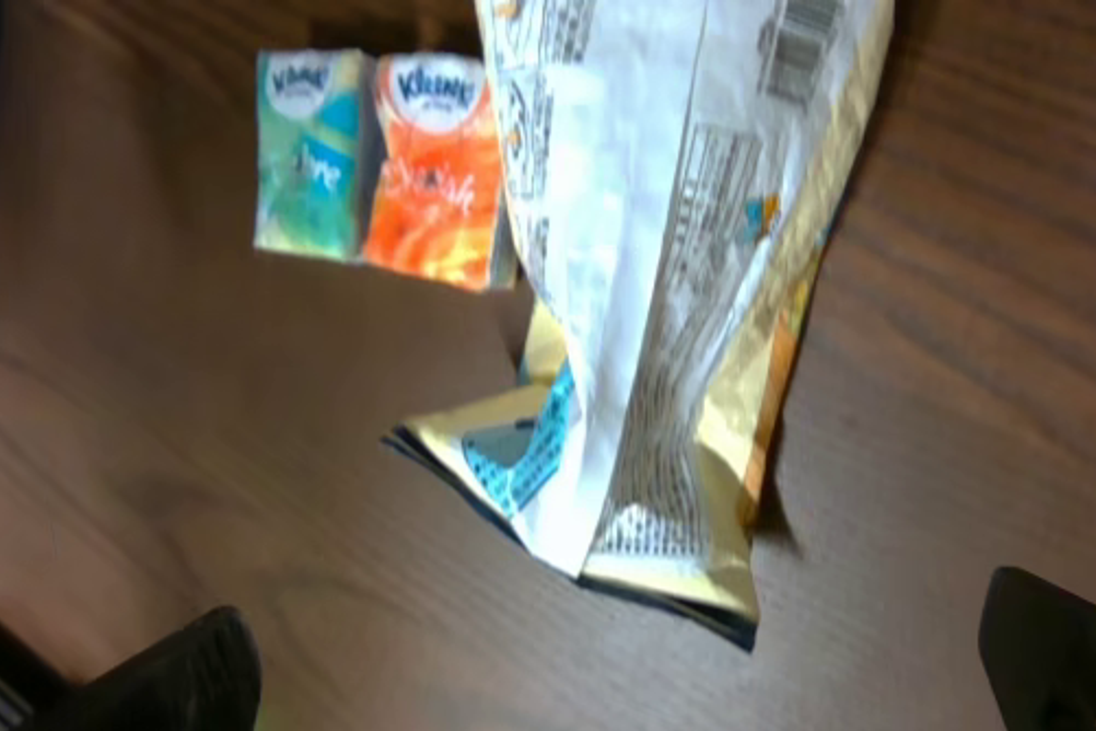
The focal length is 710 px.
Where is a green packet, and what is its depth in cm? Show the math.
Location: (313, 84)
Endpoints: (315, 254), (318, 51)
Apparent size = sqrt((318 - 315)^2 + (254 - 51)^2) = 203 px
Real size ≈ 7.1 cm
Distance from the camera = focal length * real size / apparent size = 710 * 7.1 / 203 = 24.8 cm
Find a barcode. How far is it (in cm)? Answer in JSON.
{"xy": [790, 66], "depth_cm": 17.2}
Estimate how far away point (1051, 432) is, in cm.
20.5
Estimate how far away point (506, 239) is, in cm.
24.3
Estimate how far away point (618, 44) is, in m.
0.170
